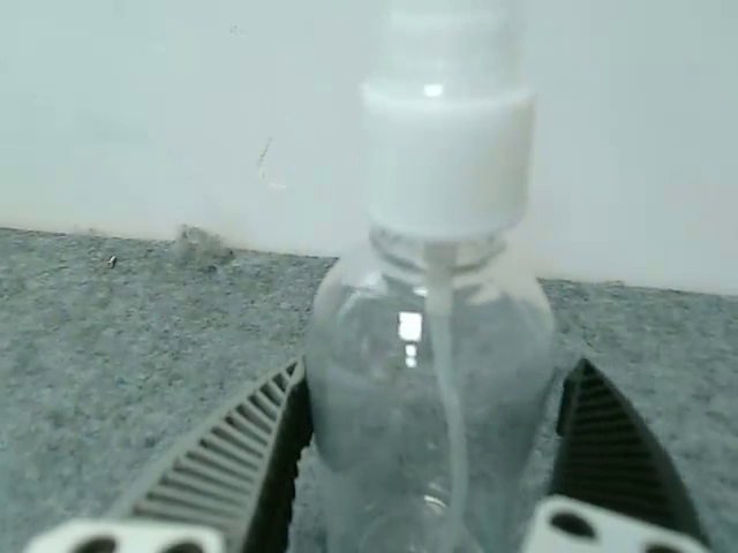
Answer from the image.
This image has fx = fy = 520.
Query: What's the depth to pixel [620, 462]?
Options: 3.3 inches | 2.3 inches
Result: 3.3 inches
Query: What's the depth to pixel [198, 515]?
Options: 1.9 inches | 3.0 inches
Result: 3.0 inches
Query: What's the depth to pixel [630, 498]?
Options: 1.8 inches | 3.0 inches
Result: 3.0 inches
